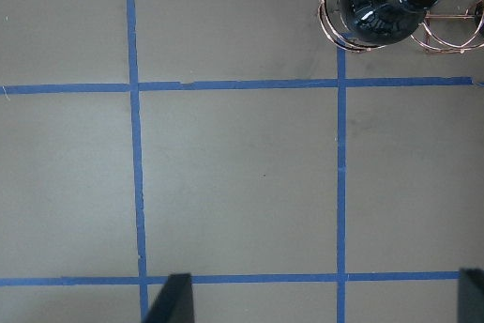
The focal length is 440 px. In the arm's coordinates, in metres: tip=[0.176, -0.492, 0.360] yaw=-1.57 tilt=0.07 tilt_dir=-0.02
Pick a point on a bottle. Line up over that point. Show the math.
Bottle: at (370, 14)
Going straight down, the gripper lands at: (301, 156)
Gap right in the picture ≈ 0.052 m
Gap up in the picture ≈ 0.131 m
Picture right, in the arm's axes = (cos(yaw), sin(yaw)) = (cos(-1.57), sin(-1.57)) = (0.001, -1.000)
Picture up, in the arm's axes = (-sin(yaw), cos(yaw)) = (1.000, 0.001)
Move = gap right · picture right + gap up · picture up = 0.052 · (0.001, -1.000) + 0.131 · (1.000, 0.001) = (0.131, -0.052) m
Target = tip + move = (0.176, -0.492) + (0.131, -0.052) = (0.307, -0.544) m
Distance to move = √(0.131² + (-0.052)²) = 0.141 m
Lined up before moving (within 0.02 m)? 0.141 ≥ 0.02, so no
